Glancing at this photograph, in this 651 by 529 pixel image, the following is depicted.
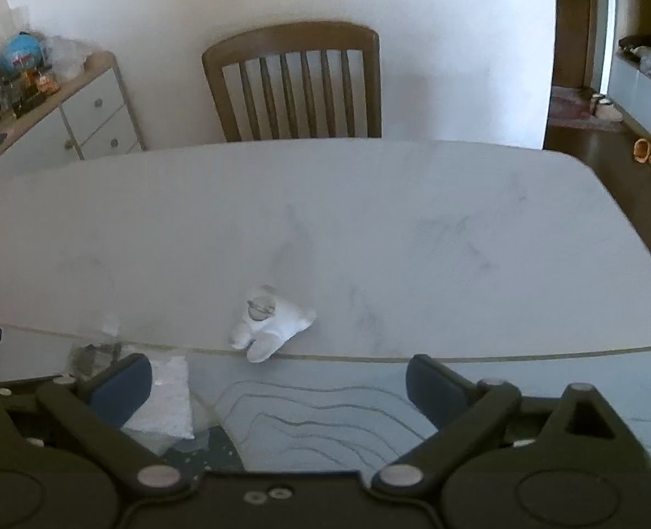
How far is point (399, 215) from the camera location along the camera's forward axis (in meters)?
0.364

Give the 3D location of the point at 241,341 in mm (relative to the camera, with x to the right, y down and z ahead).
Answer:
(-55, 52, 266)

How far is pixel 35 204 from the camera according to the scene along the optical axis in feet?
1.510

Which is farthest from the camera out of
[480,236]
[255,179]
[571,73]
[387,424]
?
[571,73]

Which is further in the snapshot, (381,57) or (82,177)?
(381,57)

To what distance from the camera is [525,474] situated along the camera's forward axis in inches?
2.13

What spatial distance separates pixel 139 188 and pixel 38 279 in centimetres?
16.2

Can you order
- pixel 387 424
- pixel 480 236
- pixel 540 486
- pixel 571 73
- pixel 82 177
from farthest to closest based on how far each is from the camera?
pixel 571 73
pixel 82 177
pixel 480 236
pixel 387 424
pixel 540 486

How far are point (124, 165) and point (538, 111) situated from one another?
4.082ft

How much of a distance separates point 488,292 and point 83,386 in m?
0.277

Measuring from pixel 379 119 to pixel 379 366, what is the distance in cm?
90.1

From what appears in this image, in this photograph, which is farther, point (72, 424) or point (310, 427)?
point (310, 427)

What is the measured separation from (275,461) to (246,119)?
1025 mm

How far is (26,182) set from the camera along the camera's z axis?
522 mm

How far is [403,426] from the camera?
0.740ft

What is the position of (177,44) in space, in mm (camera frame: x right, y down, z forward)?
(-418, -645, 1016)

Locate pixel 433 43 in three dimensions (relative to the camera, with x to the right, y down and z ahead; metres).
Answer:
(0.325, -0.627, 1.027)

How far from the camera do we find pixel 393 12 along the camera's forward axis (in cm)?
96.9

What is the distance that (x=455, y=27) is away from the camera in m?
0.989

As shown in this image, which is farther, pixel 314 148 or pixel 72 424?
pixel 314 148

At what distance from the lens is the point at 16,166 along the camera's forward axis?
67.8 cm

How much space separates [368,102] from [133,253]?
0.825m

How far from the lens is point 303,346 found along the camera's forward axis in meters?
0.272
